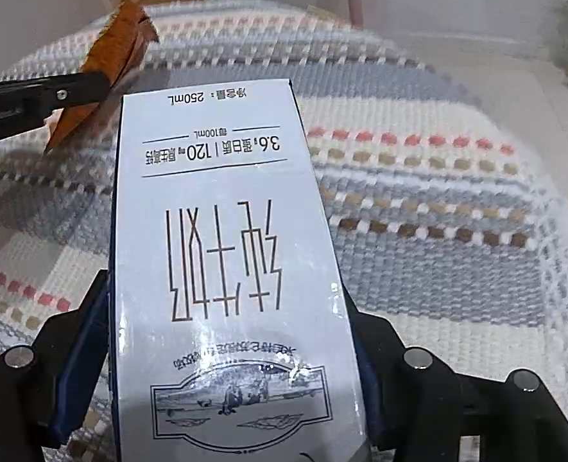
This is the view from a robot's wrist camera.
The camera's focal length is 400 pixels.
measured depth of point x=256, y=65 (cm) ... 24.9
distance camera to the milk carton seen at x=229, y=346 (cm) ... 8.5
